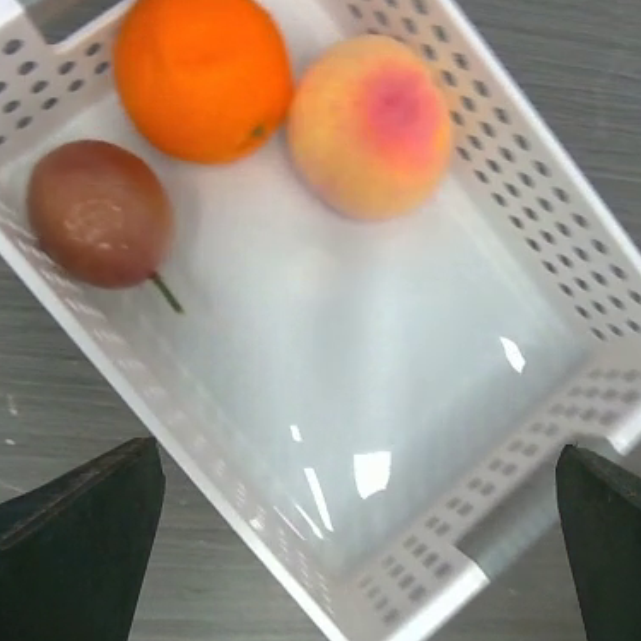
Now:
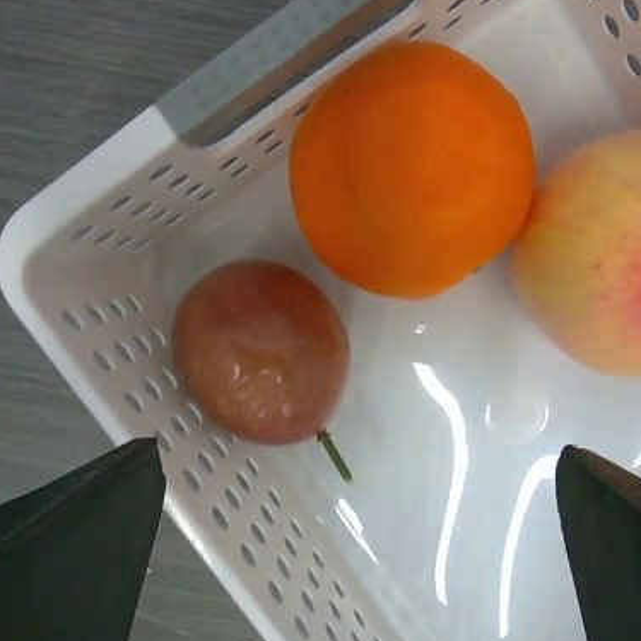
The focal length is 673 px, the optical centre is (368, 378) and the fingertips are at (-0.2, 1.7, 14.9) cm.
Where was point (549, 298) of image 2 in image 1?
[309, 147]
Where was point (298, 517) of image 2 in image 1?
[145, 361]
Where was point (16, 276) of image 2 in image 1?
out of view
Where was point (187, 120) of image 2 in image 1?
out of view
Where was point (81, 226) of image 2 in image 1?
out of view
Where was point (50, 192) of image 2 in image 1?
out of view
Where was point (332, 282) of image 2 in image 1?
[157, 160]
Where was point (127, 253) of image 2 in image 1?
out of view
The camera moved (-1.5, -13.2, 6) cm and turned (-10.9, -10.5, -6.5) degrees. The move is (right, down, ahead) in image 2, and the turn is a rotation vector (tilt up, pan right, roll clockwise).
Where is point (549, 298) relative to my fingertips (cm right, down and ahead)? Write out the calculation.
Same point in image 1: (309, 147)
Lens distortion: small
With the camera's turn undone = (309, 147) rotated by (10.9, 10.5, 6.5) degrees = (470, -8)
Parallax in y = -8 - 298 = -306 px
Pixels from centre = -8 - 378 = -386 px
Depth = (focal length · move down - pixels from centre · move ahead) / parallax = (673 · (-13.2) - (-386) · 6) / (-306) = (-8883.6 - (-2316)) / (-306) = -6567.6 / (-306) = 21.5 cm
Right of the camera = (x - centre x) · depth / focal length = (549 - 368) · 21.5 / 673 = 5.8 cm
Down from the camera = (y - centre y) · depth / focal length = (298 - 378) · 21.5 / 673 = -2.6 cm
From the fingertips = (right, down, depth) - fingertips = (5.8, -2.6, 21.5) - (-0.2, 1.7, 14.9) = (6.0, -4.3, 6.6) cm
Between the fingers? no
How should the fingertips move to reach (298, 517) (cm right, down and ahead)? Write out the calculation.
Same point in image 1: (145, 361)
Lens distortion: small
With the camera's turn undone = (145, 361) rotated by (10.9, 10.5, 6.5) degrees = (282, 216)
Parallax in y = 216 - 517 = -301 px
Pixels from centre = 216 - 378 = -162 px
Depth = (focal length · move down - pixels from centre · move ahead) / parallax = (673 · (-13.2) - (-162) · 6) / (-301) = (-8883.6 - (-972)) / (-301) = -7911.6 / (-301) = 26.3 cm
Right of the camera = (x - centre x) · depth / focal length = (298 - 368) · 26.3 / 673 = -2.7 cm
Down from the camera = (y - centre y) · depth / focal length = (517 - 378) · 26.3 / 673 = 5.4 cm
From the fingertips = (right, down, depth) - fingertips = (-2.7, 5.4, 26.3) - (-0.2, 1.7, 14.9) = (-2.5, 3.7, 11.4) cm
Between the fingers? no
